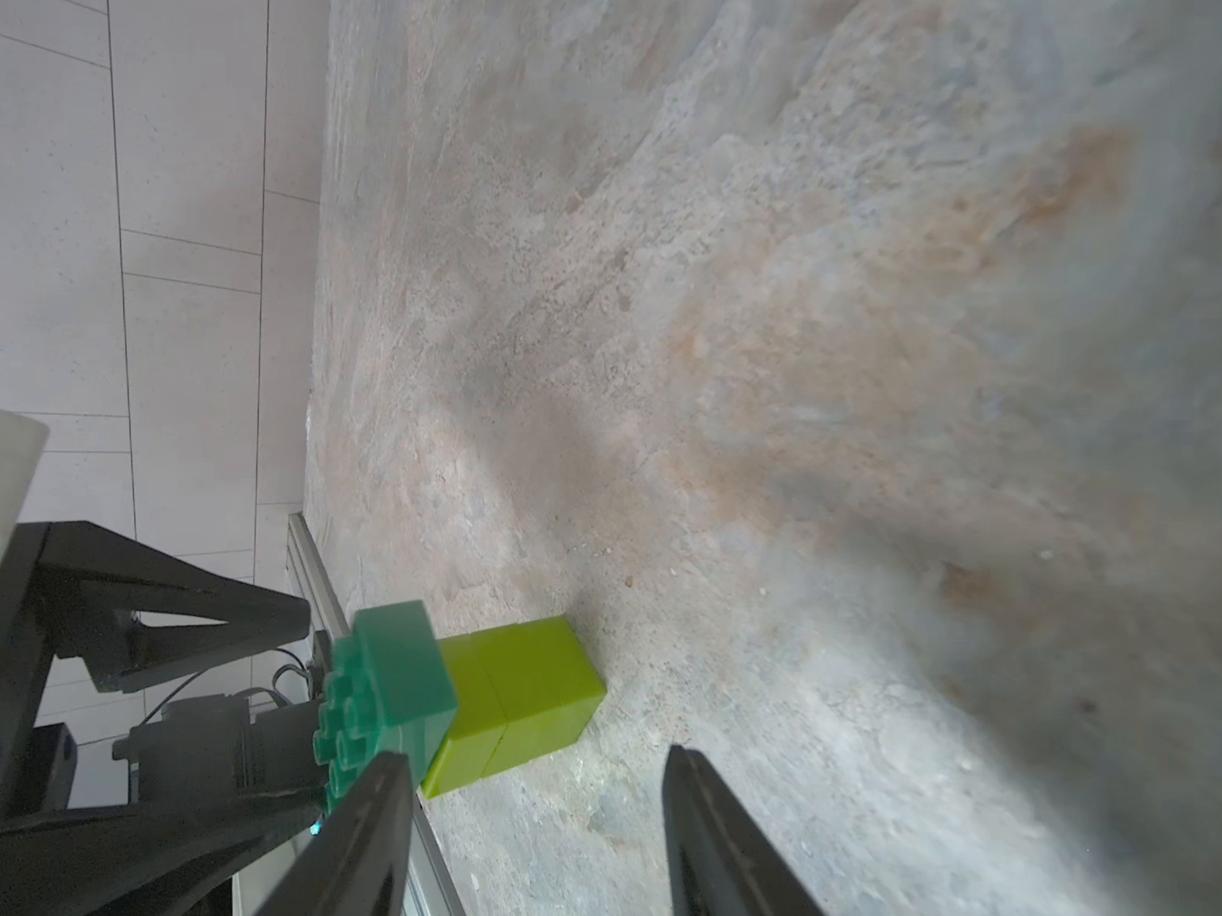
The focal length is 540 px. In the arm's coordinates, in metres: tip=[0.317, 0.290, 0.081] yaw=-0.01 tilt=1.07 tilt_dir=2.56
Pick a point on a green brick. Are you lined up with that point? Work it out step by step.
Green brick: at (480, 722)
Where the gripper would land if it went straight down: (765, 694)
Gap right in the picture ≈ -0.071 m
Gap up in the picture ≈ -0.023 m
Picture right, in the arm's axes = (cos(yaw), sin(yaw)) = (cos(-0.01), sin(-0.01)) = (1.000, -0.010)
Picture up, in the arm's axes = (-sin(yaw), cos(yaw)) = (0.010, 1.000)
Move = gap right × picture right + gap up × picture up = -0.071 × (1.000, -0.010) + (-0.023) × (0.010, 1.000) = (-0.071, -0.022) m
Goal = tip + move = (0.317, 0.290) + (-0.071, -0.022) = (0.246, 0.268) m
Distance to move = √((-0.071)² + (-0.022)²) = 0.074 m
Lined up (within 0.02 m)? 0.074 ≥ 0.02, so no
